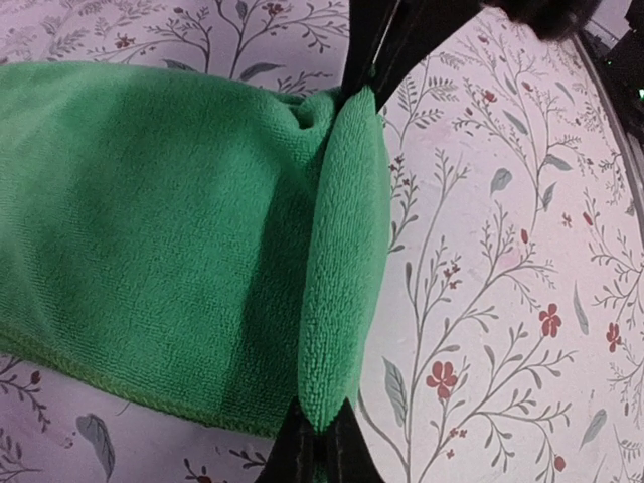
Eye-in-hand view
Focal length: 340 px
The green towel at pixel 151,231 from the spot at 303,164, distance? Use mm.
About 63 millimeters
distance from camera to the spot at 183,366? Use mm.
About 105 millimeters
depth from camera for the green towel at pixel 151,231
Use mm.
About 119 millimeters
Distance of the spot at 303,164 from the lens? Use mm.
About 127 millimeters
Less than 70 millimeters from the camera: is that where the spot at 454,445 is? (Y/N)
N
